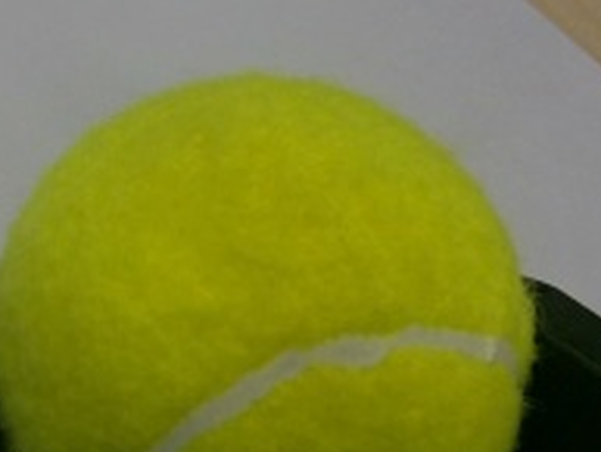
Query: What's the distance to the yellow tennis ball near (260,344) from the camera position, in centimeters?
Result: 6.2 centimeters
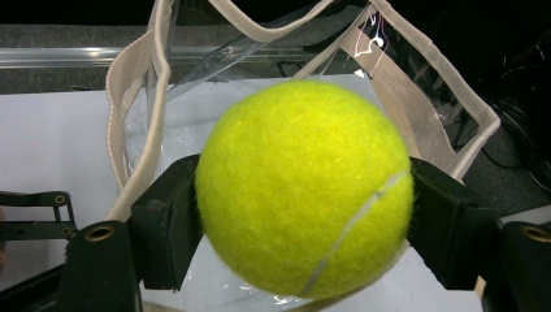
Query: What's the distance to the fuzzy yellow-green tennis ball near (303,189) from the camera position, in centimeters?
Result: 6.5 centimeters
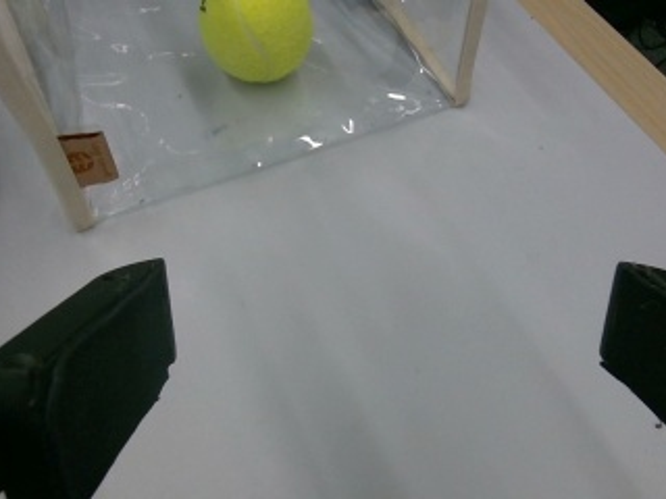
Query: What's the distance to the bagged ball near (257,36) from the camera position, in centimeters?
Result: 24.9 centimeters
